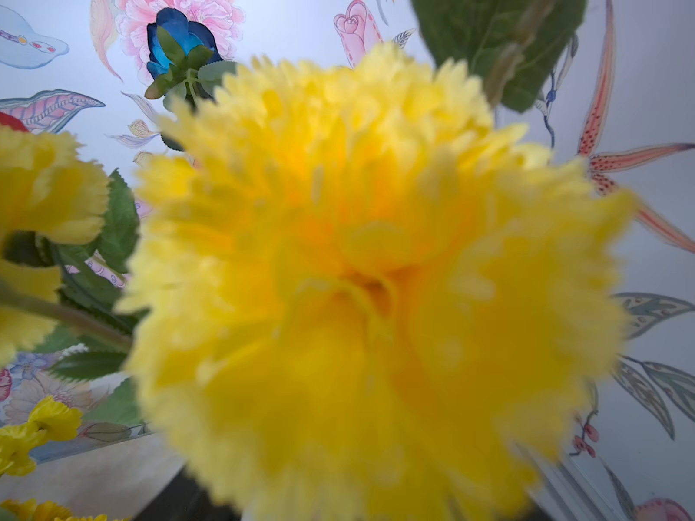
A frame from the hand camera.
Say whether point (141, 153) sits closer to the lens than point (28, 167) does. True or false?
false

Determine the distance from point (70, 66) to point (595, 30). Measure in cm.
approx. 49.8 cm

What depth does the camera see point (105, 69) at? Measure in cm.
approx. 30.5 cm

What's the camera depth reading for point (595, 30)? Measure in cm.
approx. 22.2 cm

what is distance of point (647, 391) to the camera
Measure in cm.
approx. 25.1 cm

